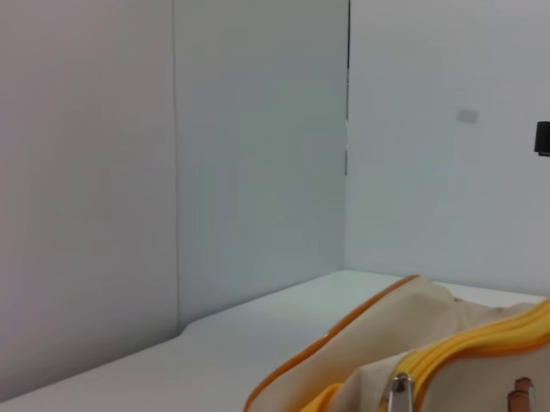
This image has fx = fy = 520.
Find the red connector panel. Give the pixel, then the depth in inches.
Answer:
I can't find the red connector panel in this picture.
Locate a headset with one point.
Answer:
I can't see the headset here.
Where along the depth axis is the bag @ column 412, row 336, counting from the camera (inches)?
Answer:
About 9.7in from the camera.
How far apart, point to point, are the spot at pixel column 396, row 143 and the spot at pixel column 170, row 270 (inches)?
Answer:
Best guess: 18.8in.
